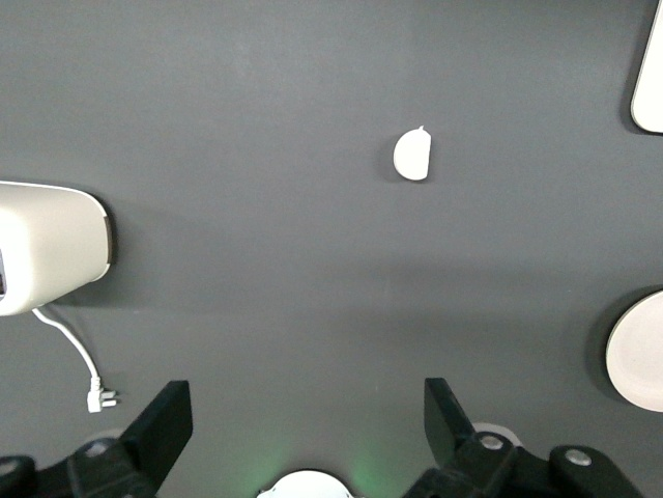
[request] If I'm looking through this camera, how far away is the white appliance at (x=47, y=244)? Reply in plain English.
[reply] The depth is 44.8cm.
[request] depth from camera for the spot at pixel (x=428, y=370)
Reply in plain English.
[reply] Estimated at 61.3cm.
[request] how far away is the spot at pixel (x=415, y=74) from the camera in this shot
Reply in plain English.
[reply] Roughly 50.8cm.
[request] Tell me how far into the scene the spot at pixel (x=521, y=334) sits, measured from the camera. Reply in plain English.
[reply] It's roughly 59.0cm from the lens.
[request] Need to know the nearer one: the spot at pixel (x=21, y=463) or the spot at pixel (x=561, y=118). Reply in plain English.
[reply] The spot at pixel (x=21, y=463) sits closer.
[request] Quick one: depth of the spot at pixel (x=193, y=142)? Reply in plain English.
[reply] That's 54.3cm.
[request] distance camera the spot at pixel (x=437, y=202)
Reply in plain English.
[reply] Depth: 54.8cm.
